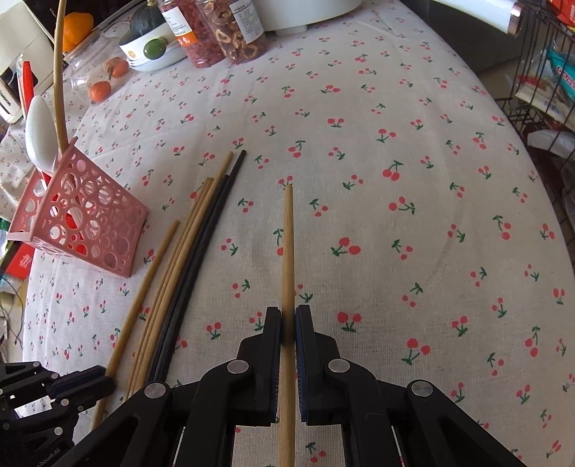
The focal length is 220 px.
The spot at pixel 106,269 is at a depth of 17 cm.
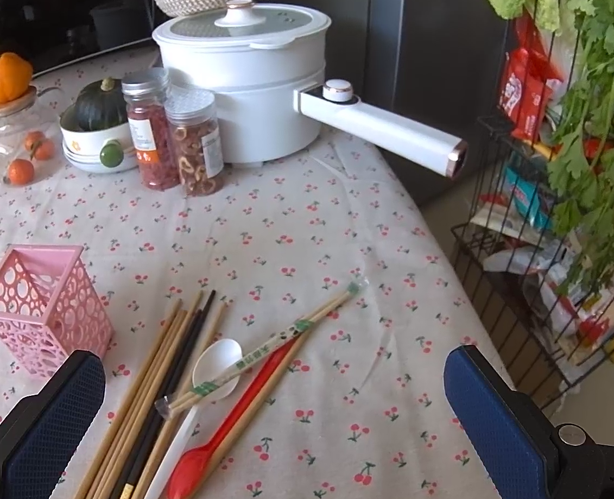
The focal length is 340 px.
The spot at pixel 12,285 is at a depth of 26 cm.
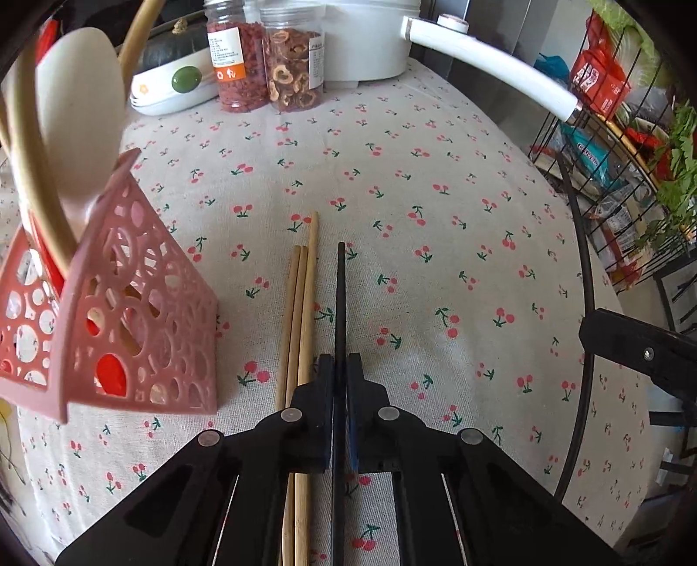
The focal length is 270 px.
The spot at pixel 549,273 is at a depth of 16 cm.
